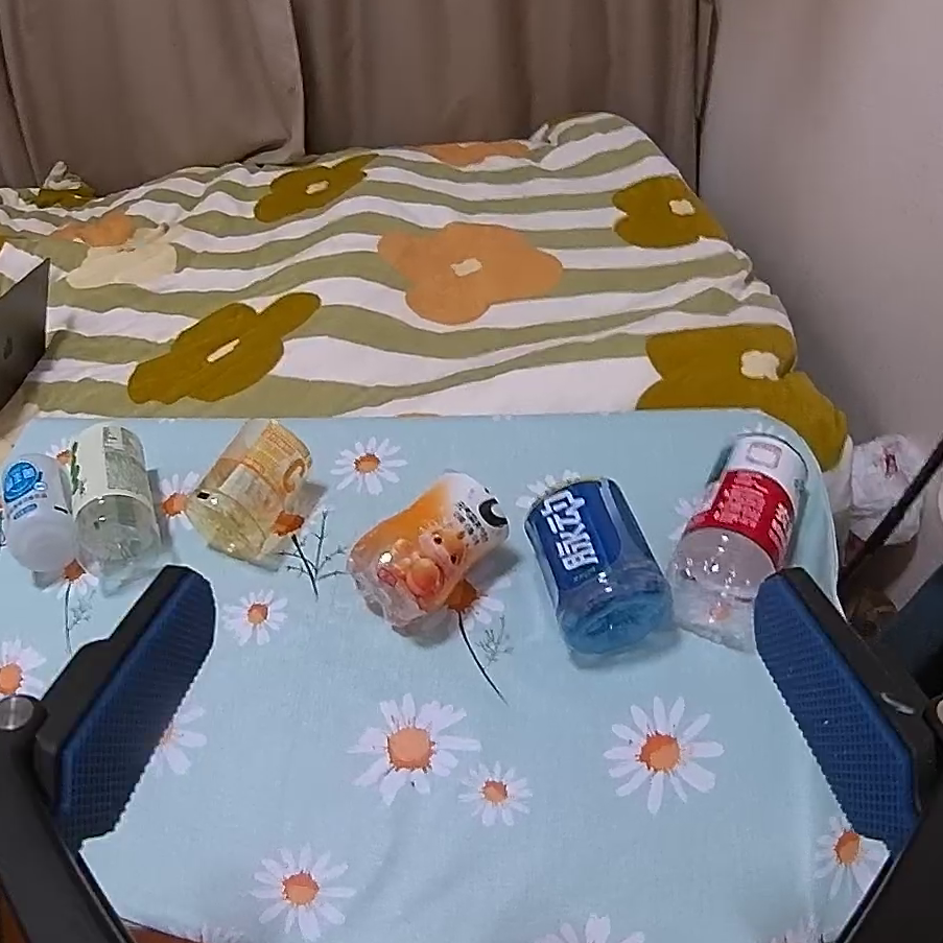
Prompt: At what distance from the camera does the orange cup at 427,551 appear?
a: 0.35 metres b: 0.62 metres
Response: a

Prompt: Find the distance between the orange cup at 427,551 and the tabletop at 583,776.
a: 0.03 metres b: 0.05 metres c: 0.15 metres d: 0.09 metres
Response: c

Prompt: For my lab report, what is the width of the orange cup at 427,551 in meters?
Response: 0.06 metres

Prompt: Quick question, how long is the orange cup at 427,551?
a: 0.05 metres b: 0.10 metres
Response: b

